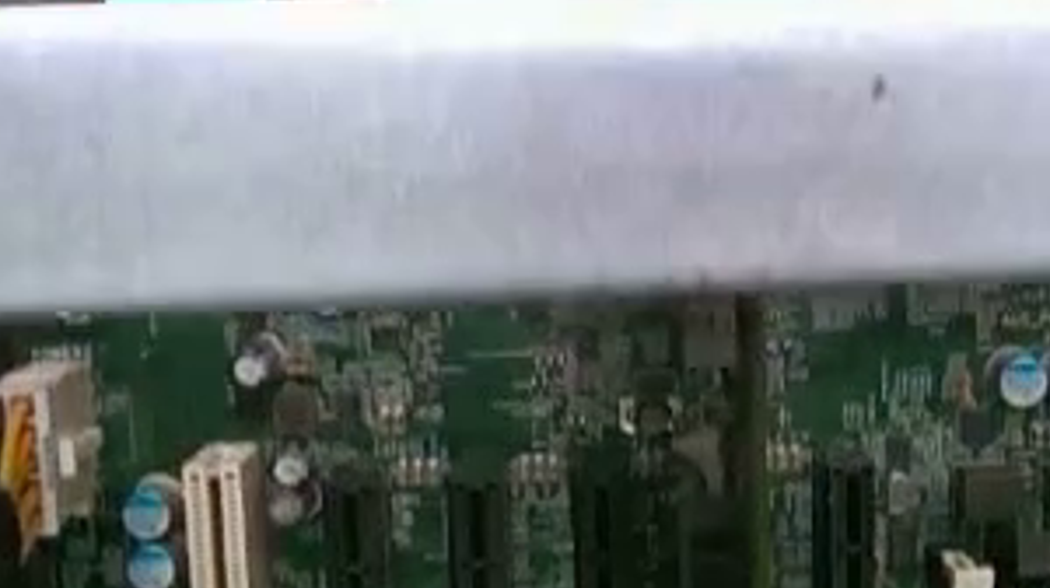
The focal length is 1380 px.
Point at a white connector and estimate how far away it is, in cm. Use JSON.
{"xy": [47, 397], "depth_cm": 21.0}
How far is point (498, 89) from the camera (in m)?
0.08
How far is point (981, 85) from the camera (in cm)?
7.9
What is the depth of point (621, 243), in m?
0.08
